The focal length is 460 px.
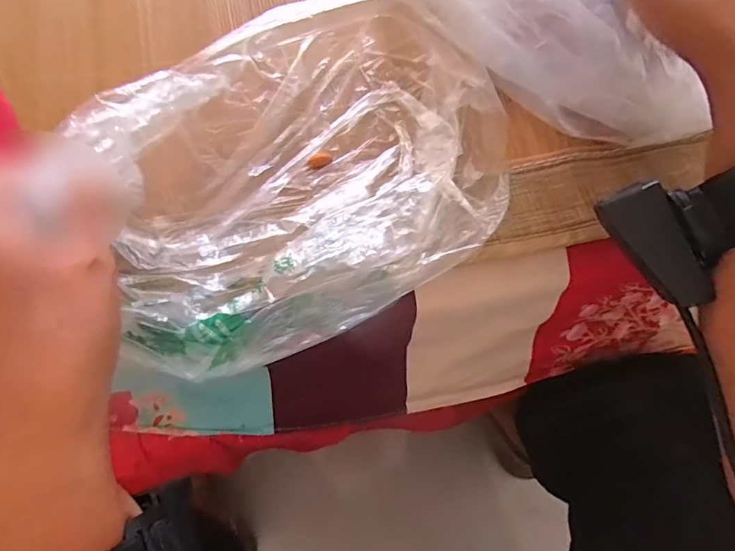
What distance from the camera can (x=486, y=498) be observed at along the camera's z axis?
39.43 inches

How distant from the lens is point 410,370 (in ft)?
1.257

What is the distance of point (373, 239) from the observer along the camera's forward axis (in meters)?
0.274

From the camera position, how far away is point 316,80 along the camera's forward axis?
0.317m

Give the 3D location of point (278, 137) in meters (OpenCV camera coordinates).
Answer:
(-0.060, -0.093, 0.304)

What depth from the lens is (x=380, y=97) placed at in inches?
12.61

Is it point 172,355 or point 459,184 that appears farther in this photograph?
point 459,184

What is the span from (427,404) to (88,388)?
0.282 meters

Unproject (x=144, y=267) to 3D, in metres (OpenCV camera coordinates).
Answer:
(-0.127, -0.005, 0.257)

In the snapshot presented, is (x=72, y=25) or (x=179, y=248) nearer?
(x=179, y=248)

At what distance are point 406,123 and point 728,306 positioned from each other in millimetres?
209

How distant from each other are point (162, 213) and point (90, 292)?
10.0 centimetres

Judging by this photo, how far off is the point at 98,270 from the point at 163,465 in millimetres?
246

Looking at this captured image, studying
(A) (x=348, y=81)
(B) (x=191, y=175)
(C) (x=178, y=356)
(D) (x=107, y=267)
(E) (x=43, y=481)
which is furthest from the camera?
(A) (x=348, y=81)

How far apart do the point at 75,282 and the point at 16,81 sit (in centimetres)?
20.4

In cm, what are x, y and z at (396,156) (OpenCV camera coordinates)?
(1.9, -7.9, 30.0)

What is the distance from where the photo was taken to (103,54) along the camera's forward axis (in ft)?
1.019

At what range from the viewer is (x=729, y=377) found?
248 mm

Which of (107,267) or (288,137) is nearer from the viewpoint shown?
(107,267)

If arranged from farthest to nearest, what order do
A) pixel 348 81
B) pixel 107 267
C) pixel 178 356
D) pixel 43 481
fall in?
1. pixel 348 81
2. pixel 178 356
3. pixel 107 267
4. pixel 43 481

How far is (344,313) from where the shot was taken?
272mm

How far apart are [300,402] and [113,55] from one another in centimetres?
30.4

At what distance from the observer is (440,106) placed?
318 millimetres
